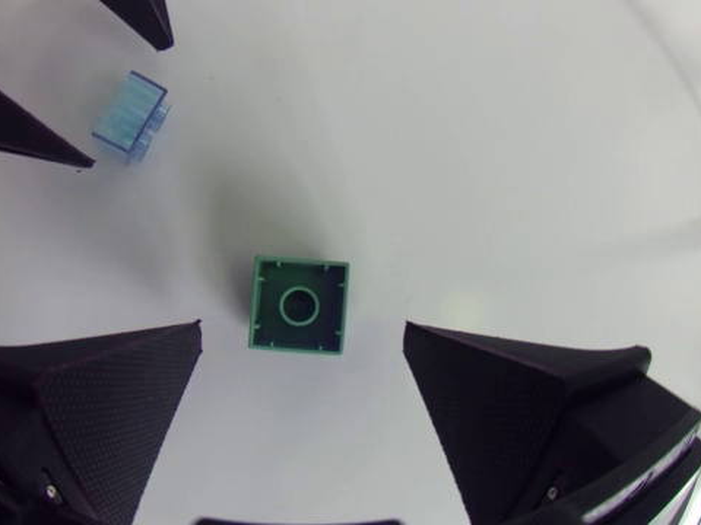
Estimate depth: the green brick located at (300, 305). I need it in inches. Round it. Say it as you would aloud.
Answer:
Four inches
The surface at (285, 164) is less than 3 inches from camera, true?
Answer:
No
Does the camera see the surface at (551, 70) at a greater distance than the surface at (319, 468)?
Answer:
Yes
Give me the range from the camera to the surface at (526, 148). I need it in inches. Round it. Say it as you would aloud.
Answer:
Six inches
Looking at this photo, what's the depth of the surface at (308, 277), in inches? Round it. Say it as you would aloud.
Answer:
Four inches
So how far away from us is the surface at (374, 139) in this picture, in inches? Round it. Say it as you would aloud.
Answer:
Six inches
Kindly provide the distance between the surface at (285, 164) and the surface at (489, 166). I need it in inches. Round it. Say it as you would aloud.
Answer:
Four inches
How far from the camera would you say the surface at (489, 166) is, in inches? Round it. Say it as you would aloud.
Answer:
Six inches
